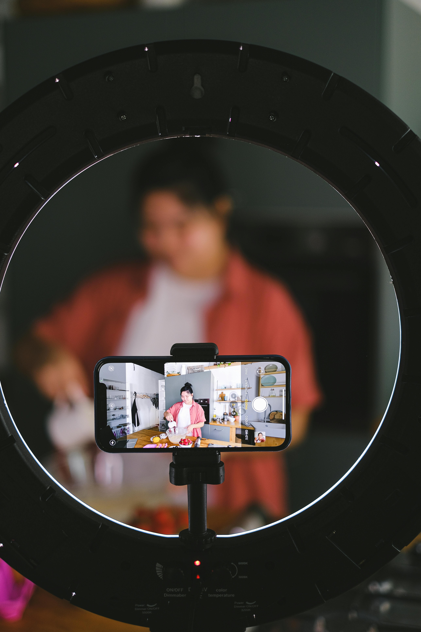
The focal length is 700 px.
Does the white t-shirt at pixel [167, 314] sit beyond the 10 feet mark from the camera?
No
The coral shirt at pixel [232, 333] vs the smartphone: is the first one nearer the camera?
No
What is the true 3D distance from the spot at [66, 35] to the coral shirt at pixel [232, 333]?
Approximately 2 feet
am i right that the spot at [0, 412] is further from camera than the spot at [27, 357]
No
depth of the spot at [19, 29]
Approximately 4 feet
